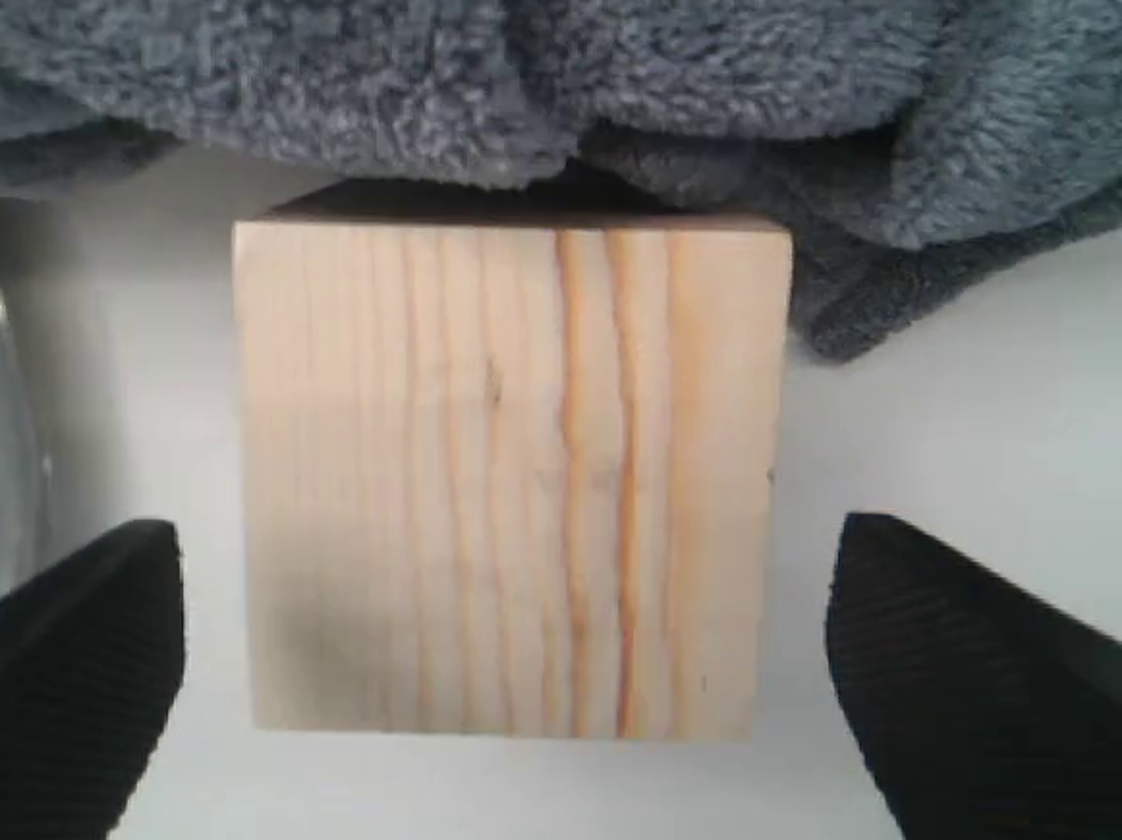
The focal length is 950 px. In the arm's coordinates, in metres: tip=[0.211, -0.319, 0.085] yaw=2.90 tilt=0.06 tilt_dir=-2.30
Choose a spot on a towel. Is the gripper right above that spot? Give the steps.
Towel: pixel (504, 66)
Where the gripper would land: (507, 539)
Offset right in the image ≈ -0.002 m
Offset up in the image ≈ 0.066 m
Image right, in the arm's axes = (cos(yaw), sin(yaw)) = (cos(2.90), sin(2.90)) = (-0.971, 0.239)
Image up, in the arm's axes = (-sin(yaw), cos(yaw)) = (-0.239, -0.971)
Move = offset right × image right + offset up × image up = -0.002 × (-0.971, 0.239) + 0.066 × (-0.239, -0.971) = (-0.014, -0.065) m
New position = tip + move = (0.211, -0.319) + (-0.014, -0.065) = (0.197, -0.384) m
Length of the move = √((-0.014)² + (-0.065)²) = 0.066 m
Lined up (within 0.02 m)? 0.066 ≥ 0.02, so no
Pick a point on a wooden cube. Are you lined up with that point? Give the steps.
Wooden cube: pixel (514, 481)
Where the gripper would land: (507, 539)
Offset right in the image ≈ 0.001 m
Offset up in the image ≈ 0.008 m
Image right, in the arm's axes = (cos(yaw), sin(yaw)) = (cos(2.90), sin(2.90)) = (-0.971, 0.239)
Image up, in the arm's axes = (-sin(yaw), cos(yaw)) = (-0.239, -0.971)
Move = offset right × image right + offset up × image up = 0.001 × (-0.971, 0.239) + 0.008 × (-0.239, -0.971) = (-0.003, -0.008) m
New position = tip + move = (0.211, -0.319) + (-0.003, -0.008) = (0.208, -0.327) m
Length of the move = √((-0.003)² + (-0.008)²) = 0.009 m
Lined up (within 0.02 m)? 0.009 < 0.02, so yes
